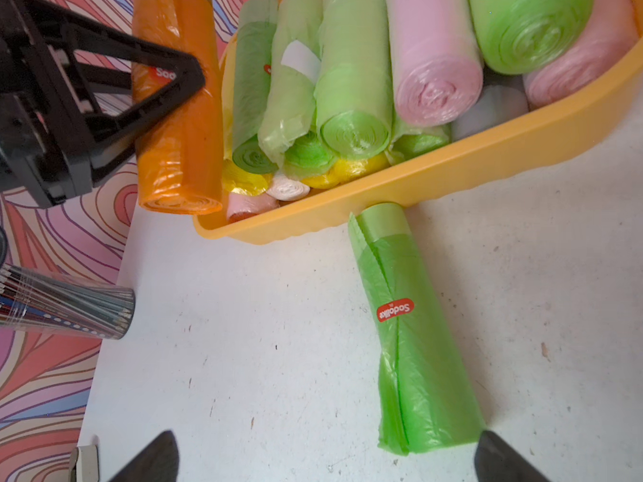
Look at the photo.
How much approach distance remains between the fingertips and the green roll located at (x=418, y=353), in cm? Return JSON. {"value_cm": 8.3}
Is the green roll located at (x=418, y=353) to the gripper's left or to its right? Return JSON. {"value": "right"}
